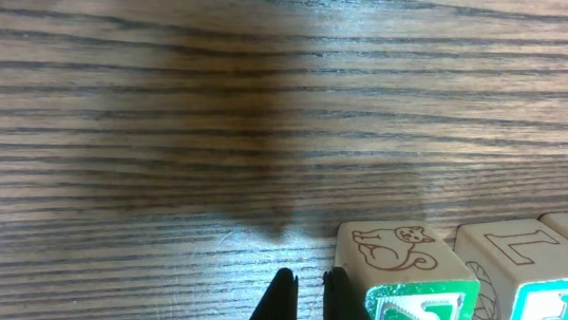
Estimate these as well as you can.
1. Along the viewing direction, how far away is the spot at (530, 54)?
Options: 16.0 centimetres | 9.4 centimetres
9.4 centimetres
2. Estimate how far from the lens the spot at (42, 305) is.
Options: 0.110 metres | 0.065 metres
0.110 metres
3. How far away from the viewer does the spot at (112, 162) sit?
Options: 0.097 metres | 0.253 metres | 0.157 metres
0.097 metres
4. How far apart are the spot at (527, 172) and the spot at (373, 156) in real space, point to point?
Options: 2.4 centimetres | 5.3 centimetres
5.3 centimetres
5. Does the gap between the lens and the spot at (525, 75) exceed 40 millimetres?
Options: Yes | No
Yes
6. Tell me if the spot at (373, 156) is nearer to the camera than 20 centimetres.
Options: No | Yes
Yes
